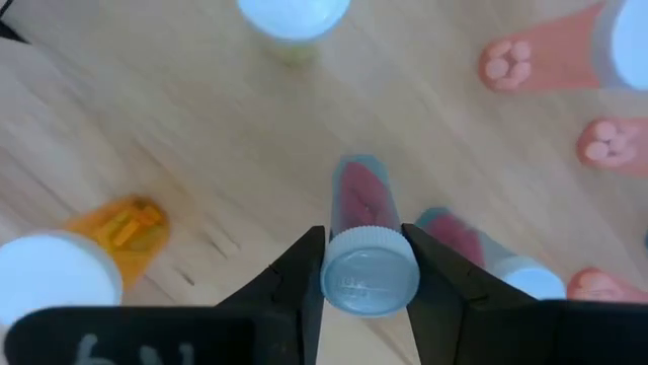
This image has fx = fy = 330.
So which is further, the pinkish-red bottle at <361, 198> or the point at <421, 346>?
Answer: the pinkish-red bottle at <361, 198>
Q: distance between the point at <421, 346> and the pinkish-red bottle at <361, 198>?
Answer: approximately 0.045 m
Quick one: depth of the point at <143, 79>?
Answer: approximately 0.127 m
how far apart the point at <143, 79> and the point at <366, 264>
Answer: approximately 0.111 m
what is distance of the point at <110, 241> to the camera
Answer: approximately 0.142 m
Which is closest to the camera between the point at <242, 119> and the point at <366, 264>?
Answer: the point at <366, 264>
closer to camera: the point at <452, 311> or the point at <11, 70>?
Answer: the point at <452, 311>
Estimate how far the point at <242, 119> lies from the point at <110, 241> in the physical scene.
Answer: approximately 0.080 m
